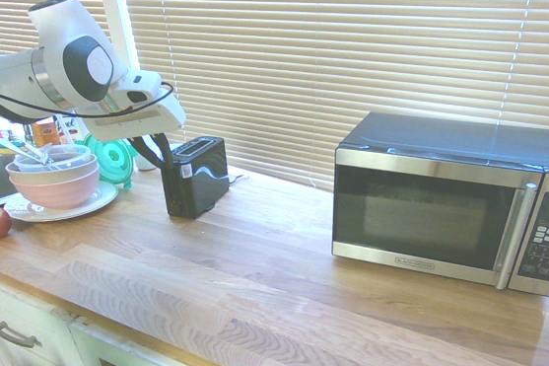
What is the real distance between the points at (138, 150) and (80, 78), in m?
0.260
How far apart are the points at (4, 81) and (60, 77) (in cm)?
8.4
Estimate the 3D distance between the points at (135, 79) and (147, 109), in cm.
5.5
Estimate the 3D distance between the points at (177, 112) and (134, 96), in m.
0.079
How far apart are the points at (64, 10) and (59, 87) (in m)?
0.122
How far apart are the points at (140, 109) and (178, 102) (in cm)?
7.1
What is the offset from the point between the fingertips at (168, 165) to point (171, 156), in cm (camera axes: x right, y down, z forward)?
2.1, -1.3, -3.3
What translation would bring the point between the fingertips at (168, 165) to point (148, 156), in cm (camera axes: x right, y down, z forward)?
-2.9, -1.3, -3.3
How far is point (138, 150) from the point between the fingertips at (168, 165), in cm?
6.8
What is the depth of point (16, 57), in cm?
57.0
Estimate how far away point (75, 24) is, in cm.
59.4
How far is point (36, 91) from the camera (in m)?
0.571
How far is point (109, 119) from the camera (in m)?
0.757
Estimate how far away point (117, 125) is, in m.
0.764
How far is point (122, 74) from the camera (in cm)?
68.5
